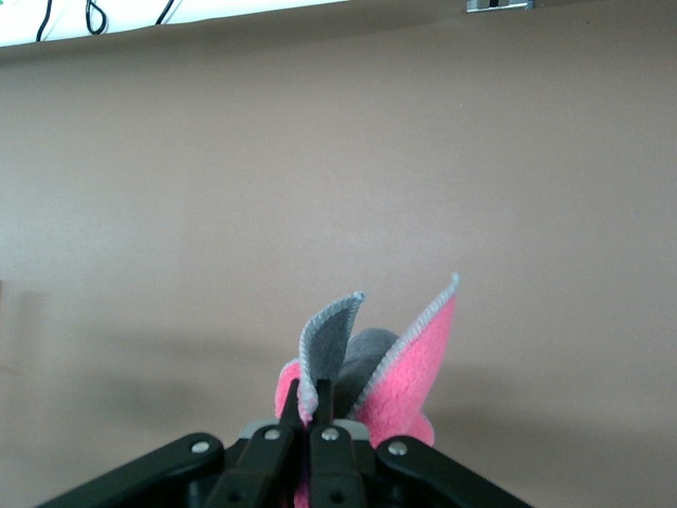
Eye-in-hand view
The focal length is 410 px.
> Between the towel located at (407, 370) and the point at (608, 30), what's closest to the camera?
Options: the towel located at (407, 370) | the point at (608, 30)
the towel located at (407, 370)
